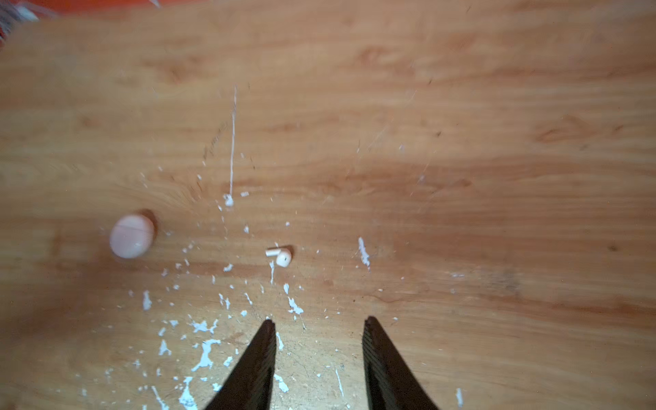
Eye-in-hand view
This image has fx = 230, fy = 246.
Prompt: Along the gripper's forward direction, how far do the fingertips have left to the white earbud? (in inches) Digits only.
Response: 5.6

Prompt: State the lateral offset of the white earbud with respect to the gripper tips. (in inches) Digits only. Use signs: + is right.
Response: -1.8

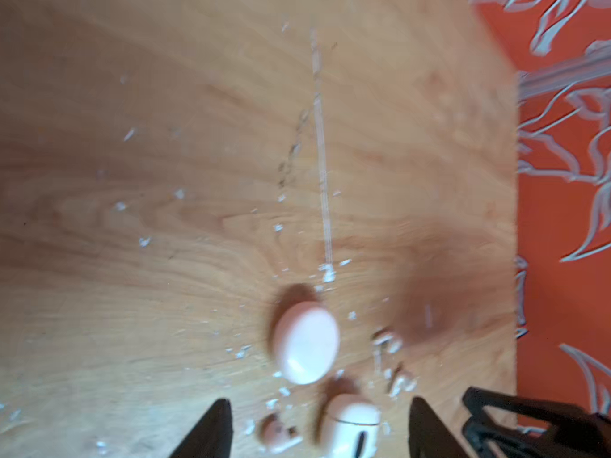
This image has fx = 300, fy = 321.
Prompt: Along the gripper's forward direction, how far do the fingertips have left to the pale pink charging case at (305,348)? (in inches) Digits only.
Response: 3.2

